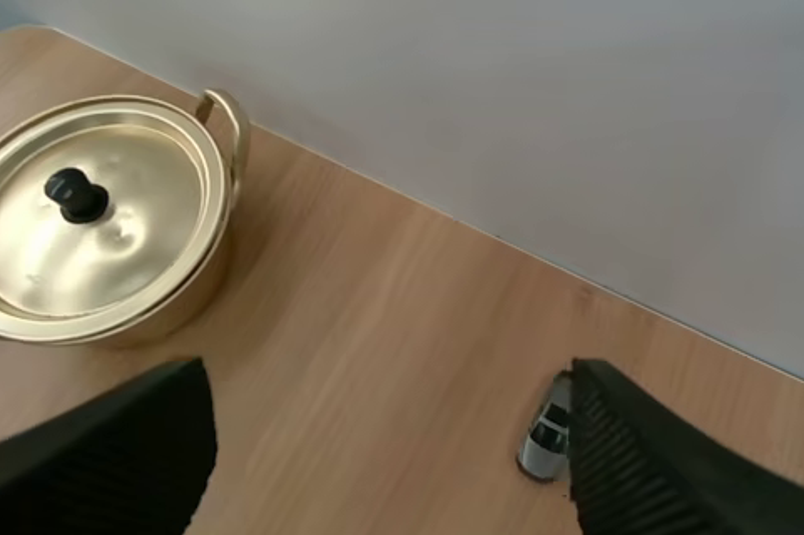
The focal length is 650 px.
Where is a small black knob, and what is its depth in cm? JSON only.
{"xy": [82, 201], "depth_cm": 36.8}
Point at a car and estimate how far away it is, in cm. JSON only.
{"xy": [544, 452], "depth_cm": 36.8}
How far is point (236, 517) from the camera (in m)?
0.371
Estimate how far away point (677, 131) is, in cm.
27.3
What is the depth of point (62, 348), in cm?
42.4
